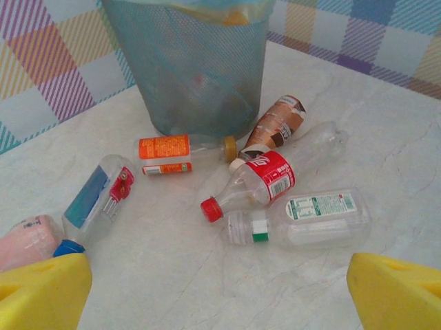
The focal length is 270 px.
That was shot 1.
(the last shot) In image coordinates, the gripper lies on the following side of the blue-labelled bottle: right.
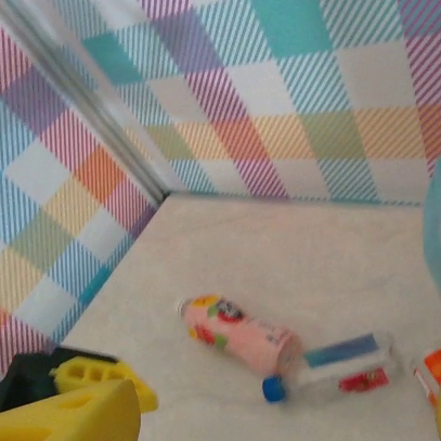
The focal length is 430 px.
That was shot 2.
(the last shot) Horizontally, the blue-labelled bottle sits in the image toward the right.
